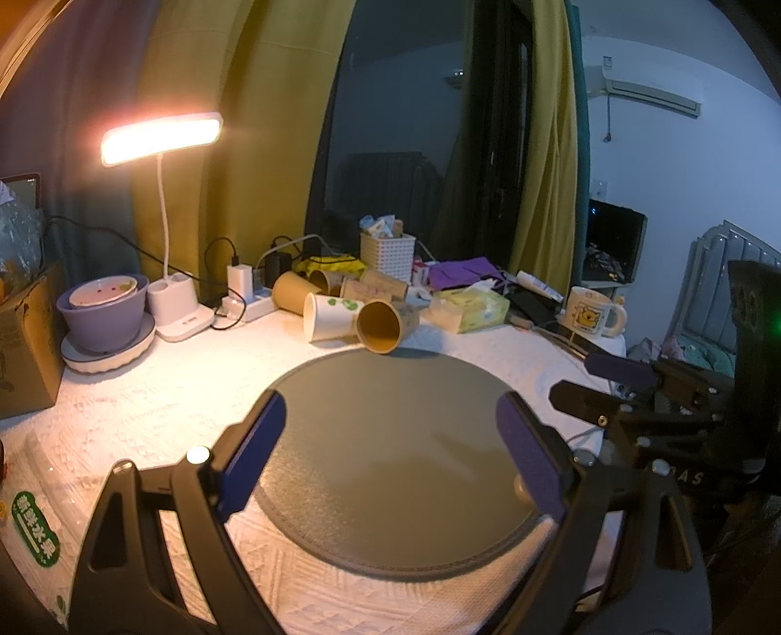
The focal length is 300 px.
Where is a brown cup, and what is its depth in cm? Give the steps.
Position in the image: (291, 289)
Endpoints: (284, 309), (303, 278)
Size in the image = sqrt((303 - 284)**2 + (309 - 278)**2) = 36 px
Physical size ~ 6.3 cm
Depth = focal length * physical size / size in the image = 300 * 6.3 / 36 = 52.5 cm
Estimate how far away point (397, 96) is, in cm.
72.2
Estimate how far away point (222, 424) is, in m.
0.251
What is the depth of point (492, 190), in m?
1.116
